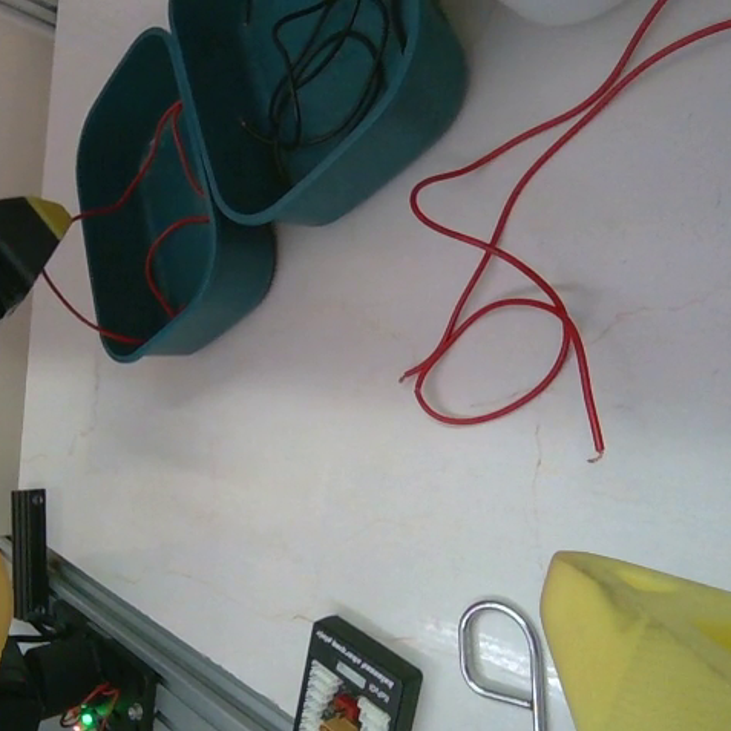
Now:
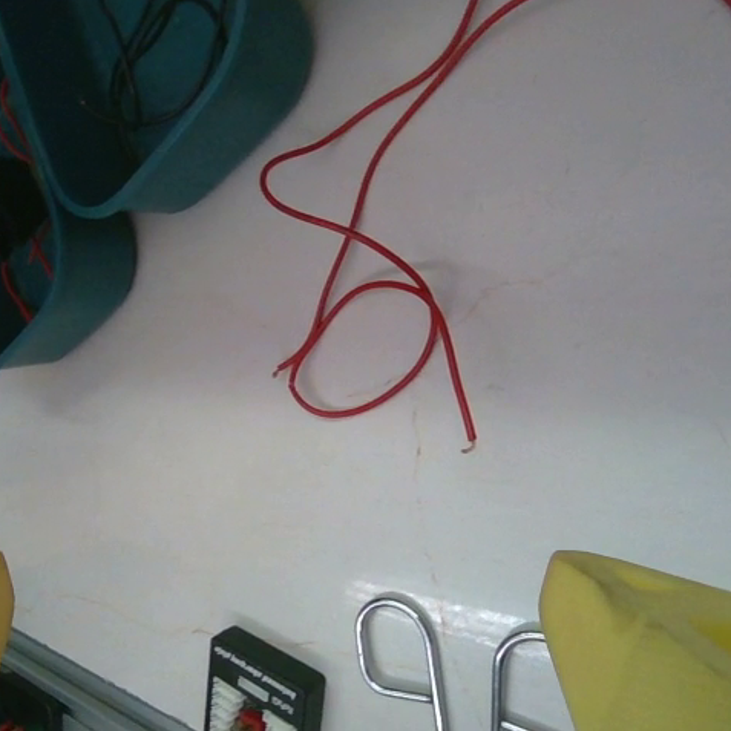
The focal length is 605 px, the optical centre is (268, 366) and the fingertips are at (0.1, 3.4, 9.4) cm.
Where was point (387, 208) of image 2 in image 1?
[529, 231]
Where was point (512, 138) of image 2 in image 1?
[662, 171]
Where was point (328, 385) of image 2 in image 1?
[453, 394]
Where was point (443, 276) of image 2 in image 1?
[579, 298]
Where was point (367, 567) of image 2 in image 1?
[475, 570]
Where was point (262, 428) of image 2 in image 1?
[383, 430]
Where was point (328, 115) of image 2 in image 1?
[476, 144]
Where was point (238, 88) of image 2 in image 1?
[398, 114]
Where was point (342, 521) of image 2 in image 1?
[454, 524]
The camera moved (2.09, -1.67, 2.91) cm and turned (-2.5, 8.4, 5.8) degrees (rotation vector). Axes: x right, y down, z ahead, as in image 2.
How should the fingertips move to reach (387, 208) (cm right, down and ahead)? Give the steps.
Same point in image 1: (529, 231)
Lens distortion: small
Corrected for the turn = (529, 231) rotated by (2.5, -8.4, -5.8) degrees = (416, 190)
Disparity in x = 416 - 387 = 29 px
Pixels from centre = 416 - 268 = 148 px
Depth = (focal length · move right - pixels from centre · move ahead) / disparity = (605 · 2.09 - 148 · 2.91) / 29 = (1264.45 - 430.68) / 29 = 833.77 / 29 = 28.8 cm
Right of the camera = (x - centre x) · depth / focal length = (387 - 268) · 28.8 / 605 = 5.7 cm
Down from the camera = (y - centre y) · depth / focal length = (208 - 366) · 28.8 / 605 = -7.5 cm
Offset = (right, down, depth) - fingertips = (5.7, -7.5, 28.8) - (0.1, 3.4, 9.4) = (5.6, -10.9, 19.4) cm
If I closed now, would that point be between the fingertips? no
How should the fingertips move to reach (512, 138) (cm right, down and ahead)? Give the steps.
Same point in image 1: (662, 171)
Lens distortion: small, but the parallax is too slight for a reliable depth
Depth ≈ 24.2 cm
Right of the camera ≈ 9.9 cm
Down from the camera ≈ -9.2 cm
Offset = (right, down, depth) - fingertips = (9.9, -9.2, 24.2) - (0.1, 3.4, 9.4) = (9.8, -12.6, 14.8) cm
If I closed now, would that point be between the fingertips? no
